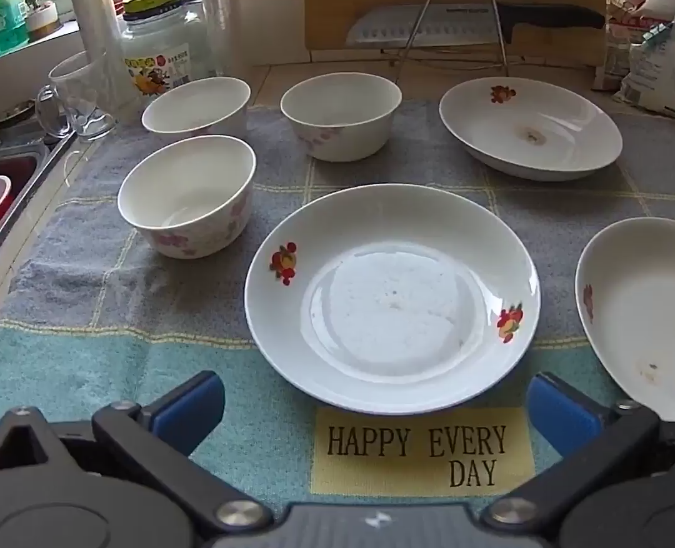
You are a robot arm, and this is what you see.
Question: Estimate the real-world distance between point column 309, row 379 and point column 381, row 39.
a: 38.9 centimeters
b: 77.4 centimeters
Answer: a

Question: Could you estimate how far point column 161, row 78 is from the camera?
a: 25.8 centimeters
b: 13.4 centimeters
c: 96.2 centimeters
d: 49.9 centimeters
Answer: d

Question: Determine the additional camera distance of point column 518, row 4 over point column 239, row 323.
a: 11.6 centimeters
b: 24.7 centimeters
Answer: a

